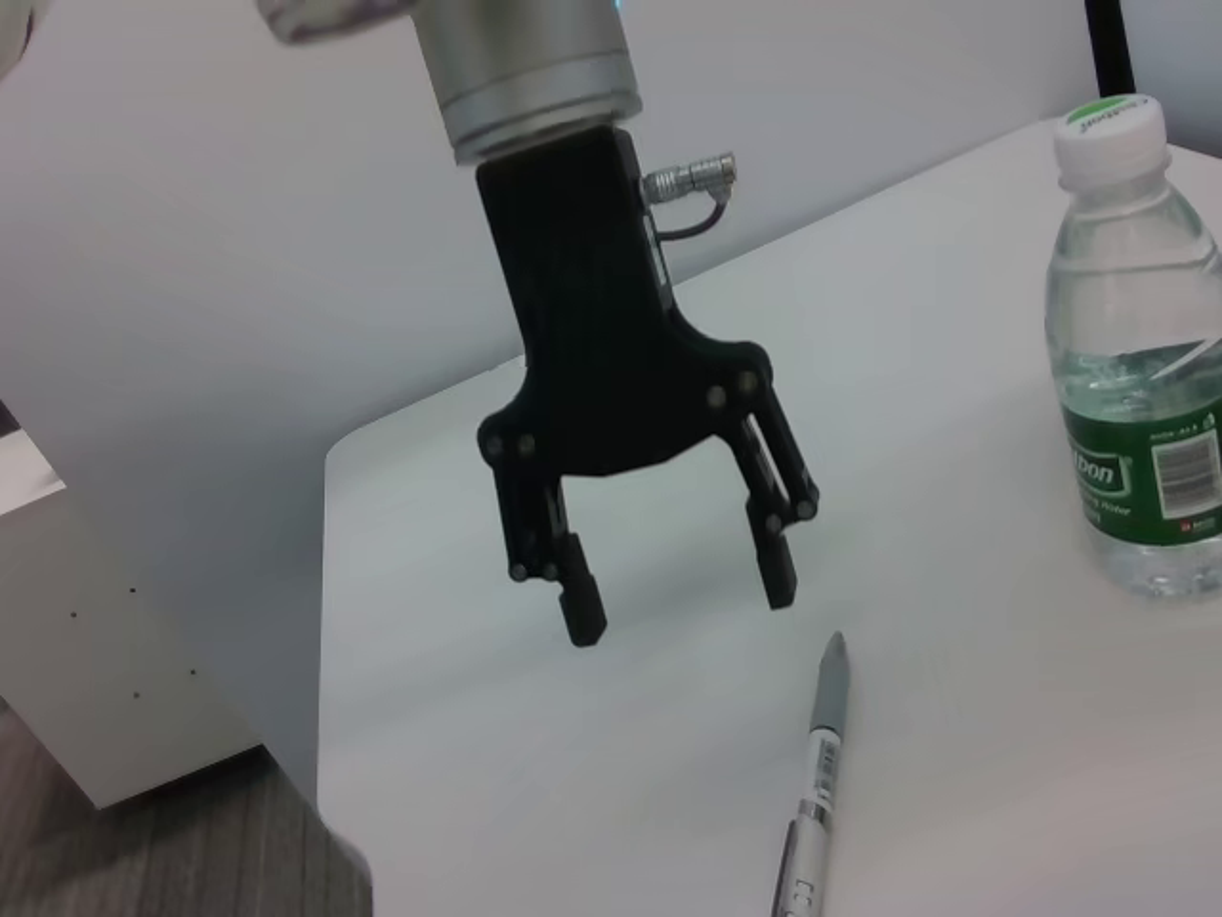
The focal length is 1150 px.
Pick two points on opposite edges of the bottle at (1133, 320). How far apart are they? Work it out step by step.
Actual size ≈ 18.0 cm
Endpoints: (1133, 94), (1133, 593)
Size in the image = 593 − 94 = 499 px
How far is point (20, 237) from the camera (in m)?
0.732
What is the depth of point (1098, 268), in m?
0.372
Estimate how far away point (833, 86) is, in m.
0.817
